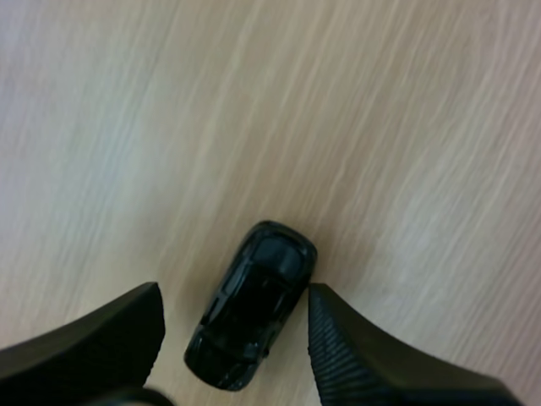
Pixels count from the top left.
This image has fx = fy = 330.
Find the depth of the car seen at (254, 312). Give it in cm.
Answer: 11.8 centimeters or so.
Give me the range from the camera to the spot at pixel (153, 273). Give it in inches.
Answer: Looks like 5.4 inches.
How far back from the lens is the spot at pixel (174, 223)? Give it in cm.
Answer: Close to 13.4 centimeters.
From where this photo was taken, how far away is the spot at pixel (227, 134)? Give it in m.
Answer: It's roughly 0.129 meters from the lens.
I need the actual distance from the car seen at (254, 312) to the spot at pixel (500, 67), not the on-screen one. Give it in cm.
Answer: I get 12.7 centimeters.
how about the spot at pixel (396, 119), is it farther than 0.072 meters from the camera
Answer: yes
